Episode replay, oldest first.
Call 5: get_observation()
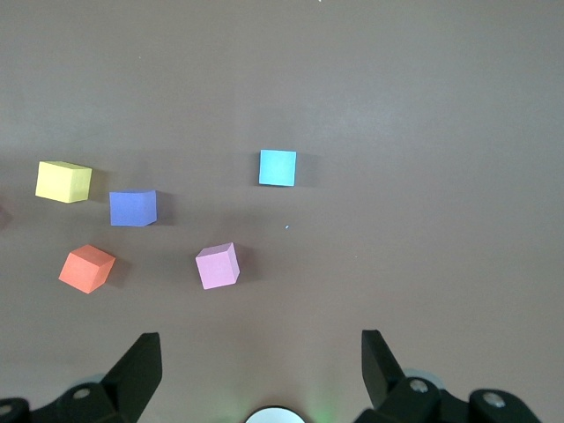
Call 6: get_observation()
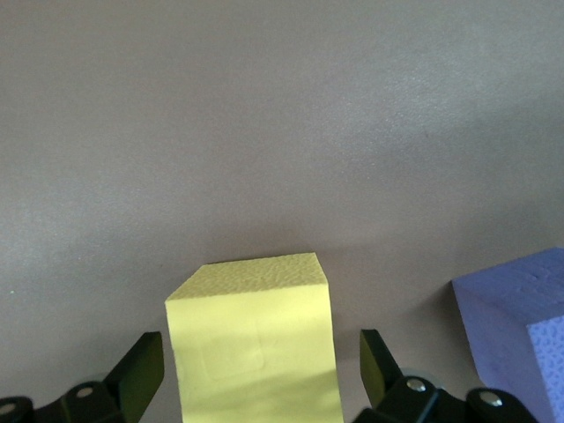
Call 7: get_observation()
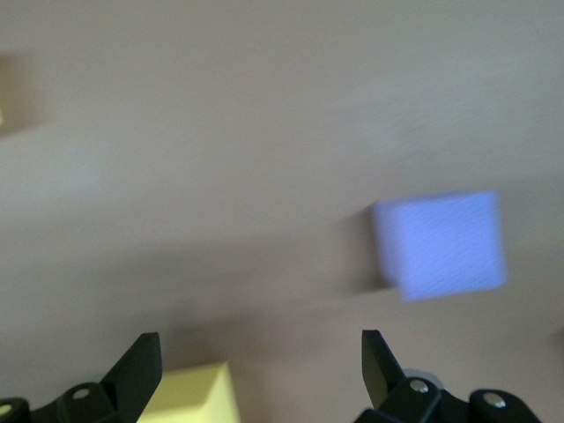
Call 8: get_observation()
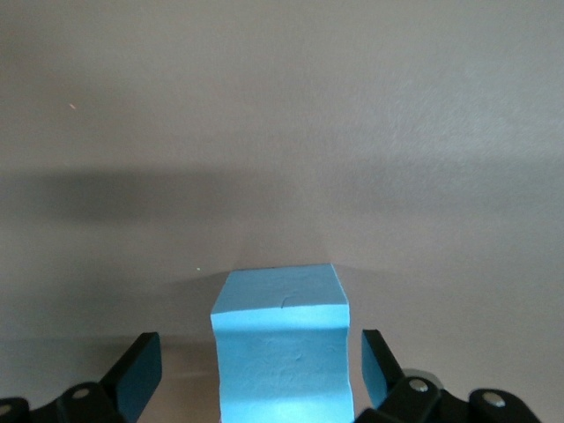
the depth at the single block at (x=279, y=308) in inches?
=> Around 5.5 inches.
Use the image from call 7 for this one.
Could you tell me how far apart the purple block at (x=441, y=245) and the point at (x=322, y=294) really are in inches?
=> Estimated: 4.2 inches.
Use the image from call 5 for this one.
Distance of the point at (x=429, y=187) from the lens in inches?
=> Somewhere near 24.9 inches.
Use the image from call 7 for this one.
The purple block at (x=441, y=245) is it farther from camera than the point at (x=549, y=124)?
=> Nope.
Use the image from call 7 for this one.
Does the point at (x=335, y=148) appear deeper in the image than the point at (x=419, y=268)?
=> Yep.
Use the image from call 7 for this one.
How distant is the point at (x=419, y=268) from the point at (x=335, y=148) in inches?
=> That's roughly 4.4 inches.
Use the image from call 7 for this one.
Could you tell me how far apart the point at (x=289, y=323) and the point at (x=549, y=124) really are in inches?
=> The distance is about 10.0 inches.
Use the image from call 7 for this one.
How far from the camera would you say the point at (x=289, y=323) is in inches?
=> Somewhere near 11.0 inches.
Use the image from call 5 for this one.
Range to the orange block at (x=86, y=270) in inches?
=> About 24.4 inches from the camera.
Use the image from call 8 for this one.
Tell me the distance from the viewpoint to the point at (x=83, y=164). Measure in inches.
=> Roughly 7.6 inches from the viewpoint.
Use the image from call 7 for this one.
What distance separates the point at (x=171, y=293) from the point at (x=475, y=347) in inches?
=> They're about 9.9 inches apart.
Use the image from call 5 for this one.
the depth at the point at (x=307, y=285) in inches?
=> Roughly 26.6 inches from the viewpoint.
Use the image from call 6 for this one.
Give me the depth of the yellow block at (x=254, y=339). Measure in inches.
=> 4.8 inches or so.
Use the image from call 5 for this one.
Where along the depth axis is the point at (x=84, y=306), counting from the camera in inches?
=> The depth is 27.7 inches.
